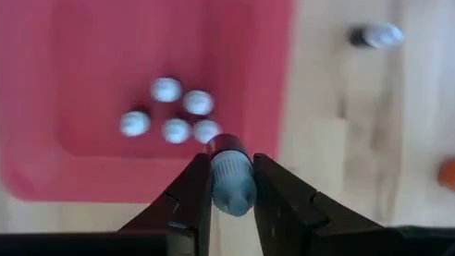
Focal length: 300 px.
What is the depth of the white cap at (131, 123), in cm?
22.0
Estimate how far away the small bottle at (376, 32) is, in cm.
24.8
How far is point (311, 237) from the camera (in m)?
0.058
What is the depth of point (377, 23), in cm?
26.3
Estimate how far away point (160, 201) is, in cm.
7.1
